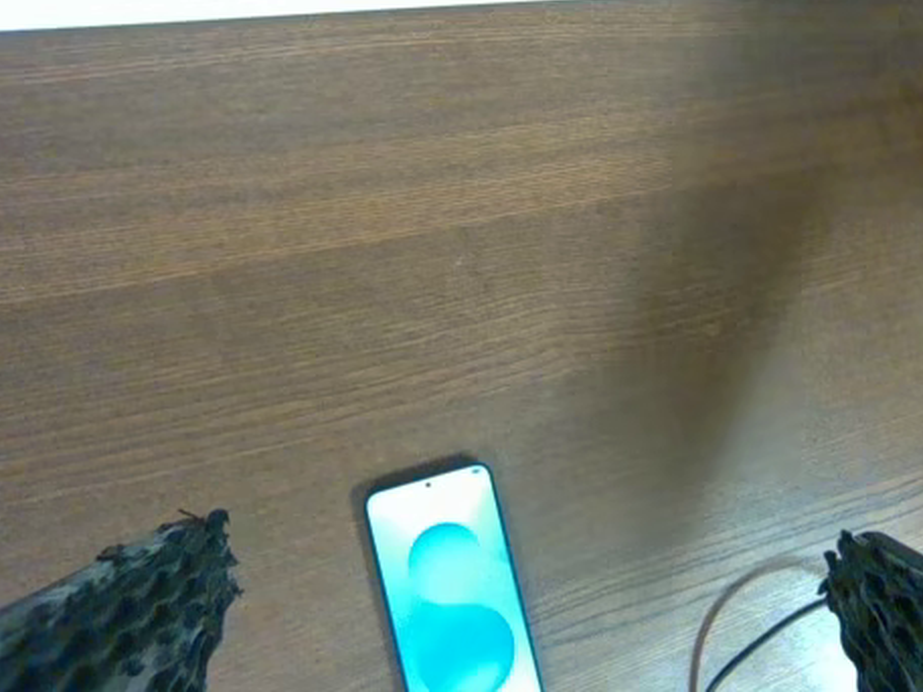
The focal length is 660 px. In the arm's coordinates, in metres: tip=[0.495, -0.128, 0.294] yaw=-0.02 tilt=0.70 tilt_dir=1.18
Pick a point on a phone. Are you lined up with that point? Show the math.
Phone: at (458, 624)
Going straight down, the gripper lands at: (383, 479)
Gap right in the image ≈ 0.046 m
Gap up in the image ≈ -0.080 m
Image right, in the arm's axes = (cos(yaw), sin(yaw)) = (cos(-0.02), sin(-0.02)) = (1.000, -0.020)
Image up, in the arm's axes = (-sin(yaw), cos(yaw)) = (0.020, 1.000)
Move = gap right × image right + gap up × image up = 0.046 × (1.000, -0.020) + (-0.080) × (0.020, 1.000) = (0.044, -0.081) m
New position = tip + move = (0.495, -0.128) + (0.044, -0.081) = (0.539, -0.209) m
Length of the move = √(0.044² + (-0.081)²) = 0.092 m
Lined up (within 0.02 m)? 0.092 ≥ 0.02, so no
